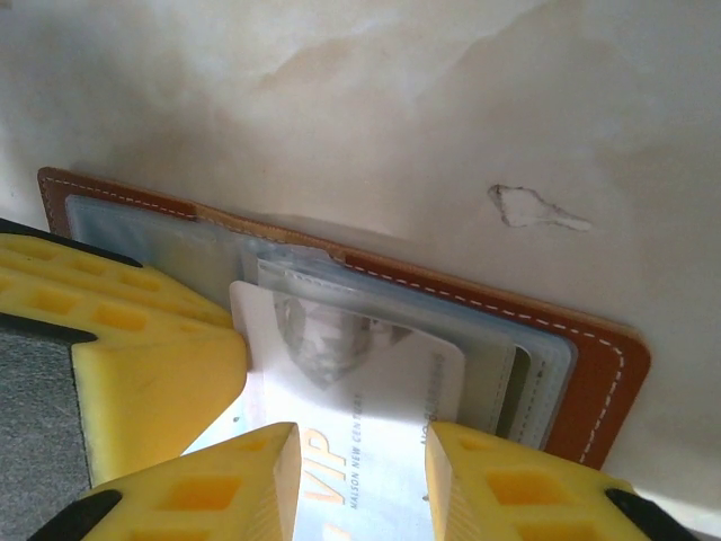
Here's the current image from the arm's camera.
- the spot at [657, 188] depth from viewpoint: 2.6 inches
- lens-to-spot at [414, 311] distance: 3.4 inches
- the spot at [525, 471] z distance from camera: 2.7 inches
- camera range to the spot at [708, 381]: 2.9 inches
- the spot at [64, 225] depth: 5.5 inches
